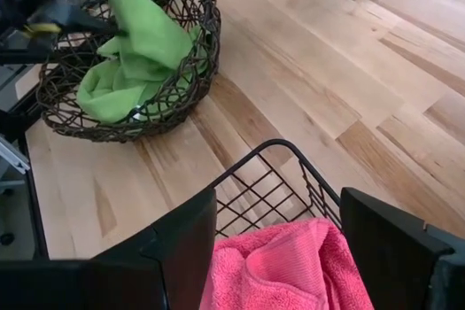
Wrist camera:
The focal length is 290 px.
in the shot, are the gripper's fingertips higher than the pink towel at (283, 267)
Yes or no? Yes.
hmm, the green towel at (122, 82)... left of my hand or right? I'm going with left.
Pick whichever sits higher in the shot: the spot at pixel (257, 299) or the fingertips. In the shot, the fingertips appear higher than the spot at pixel (257, 299).
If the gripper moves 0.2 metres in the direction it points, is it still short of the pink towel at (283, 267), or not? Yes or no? no
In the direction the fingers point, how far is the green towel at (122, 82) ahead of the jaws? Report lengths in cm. Still 32 centimetres.
